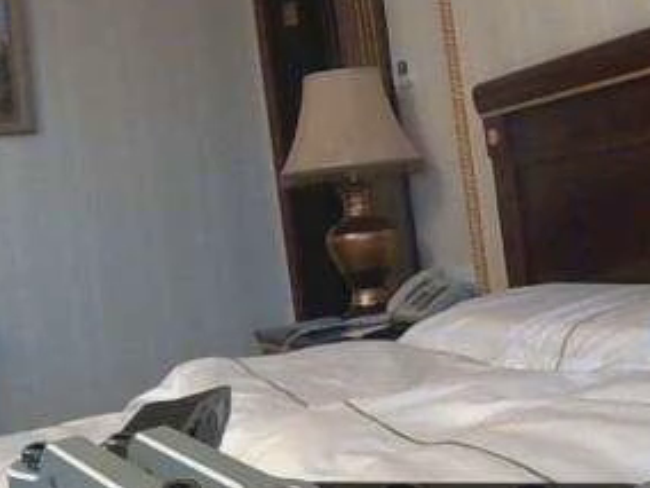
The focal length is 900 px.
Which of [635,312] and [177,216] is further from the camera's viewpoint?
[177,216]

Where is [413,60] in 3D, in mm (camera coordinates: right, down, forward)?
(274, -566, 2727)

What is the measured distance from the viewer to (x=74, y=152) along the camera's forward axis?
367.2 cm

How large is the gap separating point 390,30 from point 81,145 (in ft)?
4.856

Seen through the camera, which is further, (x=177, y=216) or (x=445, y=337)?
(x=177, y=216)

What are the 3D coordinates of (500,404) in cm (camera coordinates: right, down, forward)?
(19.5, 17.7, 99.1)

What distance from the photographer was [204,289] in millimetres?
3866

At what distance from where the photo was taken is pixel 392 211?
281.7 cm

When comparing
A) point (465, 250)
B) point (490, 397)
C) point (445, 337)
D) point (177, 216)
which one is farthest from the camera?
point (177, 216)

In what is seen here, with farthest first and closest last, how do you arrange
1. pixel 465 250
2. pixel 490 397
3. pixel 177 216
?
pixel 177 216
pixel 465 250
pixel 490 397

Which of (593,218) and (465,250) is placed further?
(465,250)

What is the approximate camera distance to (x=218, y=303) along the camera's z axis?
388.7cm

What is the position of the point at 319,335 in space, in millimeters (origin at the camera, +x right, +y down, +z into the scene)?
(-11, 243, 2427)

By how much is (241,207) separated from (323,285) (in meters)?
0.495

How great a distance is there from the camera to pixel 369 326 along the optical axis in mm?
2372

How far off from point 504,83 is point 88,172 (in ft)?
6.733

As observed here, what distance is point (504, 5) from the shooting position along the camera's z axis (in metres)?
2.255

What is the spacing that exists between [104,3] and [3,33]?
41.5 centimetres

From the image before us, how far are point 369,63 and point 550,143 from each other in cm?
104.5

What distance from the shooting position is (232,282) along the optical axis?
391.1 cm

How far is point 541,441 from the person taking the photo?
82.7 cm

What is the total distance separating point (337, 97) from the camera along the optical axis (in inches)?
101.84

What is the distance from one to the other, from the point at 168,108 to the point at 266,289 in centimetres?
88.3
